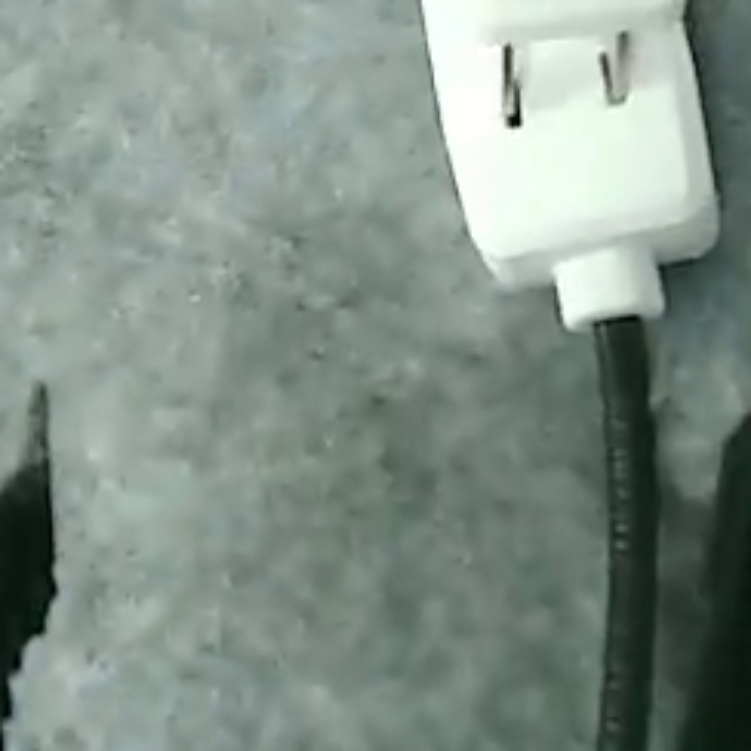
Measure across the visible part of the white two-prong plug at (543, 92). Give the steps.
Real size ≈ 2.8 cm
Opposite edges: (441, 110), (693, 68)
Apparent size = √((693 − 441)² + (110 − 68)²) = 255 px
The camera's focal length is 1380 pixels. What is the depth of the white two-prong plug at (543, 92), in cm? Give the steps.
Depth = focal length × real size ÷ apparent size = 1380 × 2.8 ÷ 255 = 15.2 cm
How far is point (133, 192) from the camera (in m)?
0.20
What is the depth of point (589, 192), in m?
0.16
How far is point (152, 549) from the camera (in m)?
0.18
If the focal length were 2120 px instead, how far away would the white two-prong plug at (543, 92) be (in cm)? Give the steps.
Depth = focal length × real size ÷ apparent size = 2120 × 2.8 ÷ 255 = 23.3 cm
